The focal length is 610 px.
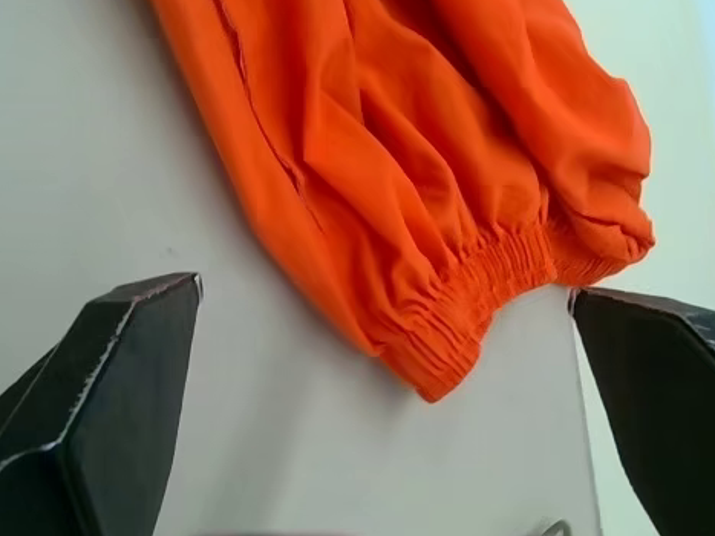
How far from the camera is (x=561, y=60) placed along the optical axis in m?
0.23

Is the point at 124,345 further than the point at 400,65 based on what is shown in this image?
No

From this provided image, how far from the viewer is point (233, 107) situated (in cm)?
15.5

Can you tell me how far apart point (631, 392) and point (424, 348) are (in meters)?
0.10

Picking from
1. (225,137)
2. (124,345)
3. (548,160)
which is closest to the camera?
(124,345)

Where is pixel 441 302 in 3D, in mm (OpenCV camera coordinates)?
(26, 10, 185)

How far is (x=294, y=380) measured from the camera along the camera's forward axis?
0.17 metres

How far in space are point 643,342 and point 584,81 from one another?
0.18m

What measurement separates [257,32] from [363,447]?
12.7 cm

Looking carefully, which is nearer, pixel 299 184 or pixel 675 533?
pixel 675 533

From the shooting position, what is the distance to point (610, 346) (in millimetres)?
91

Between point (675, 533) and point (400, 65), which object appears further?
point (400, 65)

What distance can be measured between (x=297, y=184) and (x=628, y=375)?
0.10 m

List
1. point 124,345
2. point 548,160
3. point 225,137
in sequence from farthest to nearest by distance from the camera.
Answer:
point 548,160 → point 225,137 → point 124,345

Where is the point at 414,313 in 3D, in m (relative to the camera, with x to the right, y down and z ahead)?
(0.017, 0.013, 0.179)

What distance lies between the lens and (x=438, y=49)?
0.21 meters

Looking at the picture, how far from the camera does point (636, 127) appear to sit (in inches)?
9.50

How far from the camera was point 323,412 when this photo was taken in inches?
7.12

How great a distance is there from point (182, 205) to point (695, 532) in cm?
13.0

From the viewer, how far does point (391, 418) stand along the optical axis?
7.84 inches

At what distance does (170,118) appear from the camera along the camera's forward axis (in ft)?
0.52

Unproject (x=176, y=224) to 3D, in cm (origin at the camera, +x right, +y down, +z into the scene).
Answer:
(-4.7, -1.1, 15.5)

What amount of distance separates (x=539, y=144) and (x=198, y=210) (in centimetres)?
12.6
